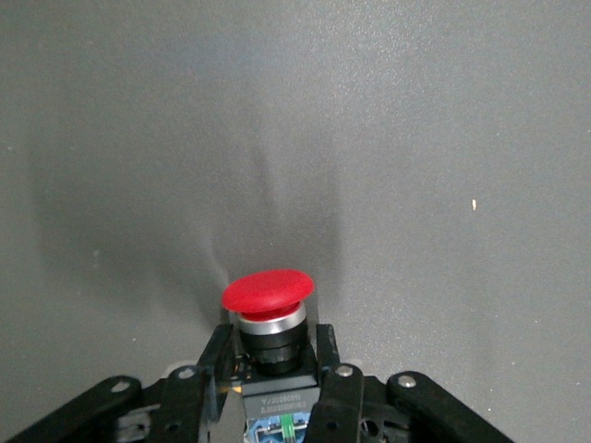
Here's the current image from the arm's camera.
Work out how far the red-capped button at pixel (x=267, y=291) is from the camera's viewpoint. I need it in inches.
It's about 5.7 in away.
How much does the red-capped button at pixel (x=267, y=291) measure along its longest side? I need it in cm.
Roughly 3.8 cm at its longest.
